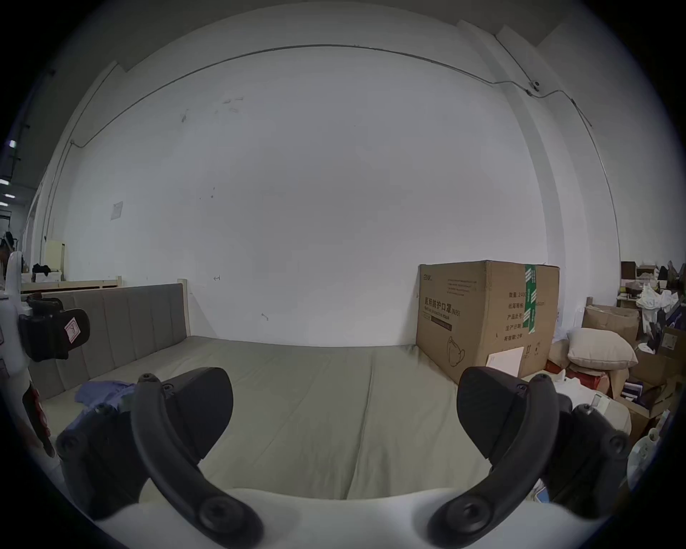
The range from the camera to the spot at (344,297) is 1.160 metres.
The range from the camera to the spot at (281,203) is 1.139 metres.
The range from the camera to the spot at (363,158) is 1.151 metres.
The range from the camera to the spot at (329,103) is 1.136 metres.
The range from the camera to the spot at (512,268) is 0.574 metres.
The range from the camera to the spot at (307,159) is 1.140 metres.
